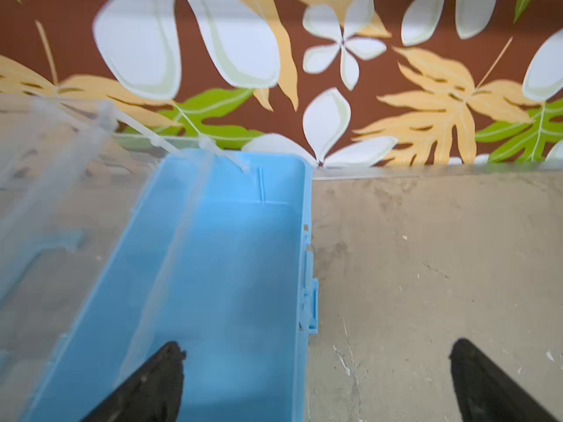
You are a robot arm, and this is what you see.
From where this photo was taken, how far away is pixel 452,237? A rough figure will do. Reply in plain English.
The distance from the camera to pixel 452,237 is 34 cm.
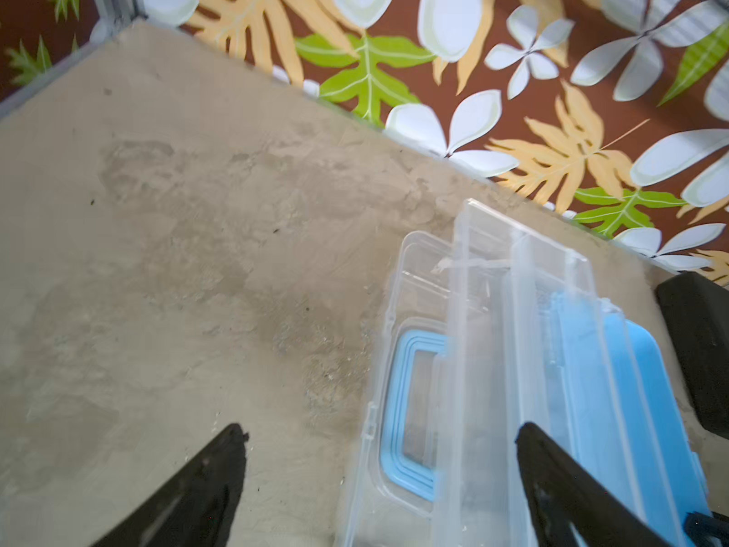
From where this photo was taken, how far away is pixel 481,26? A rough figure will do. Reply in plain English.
The distance from the camera to pixel 481,26 is 36 cm.
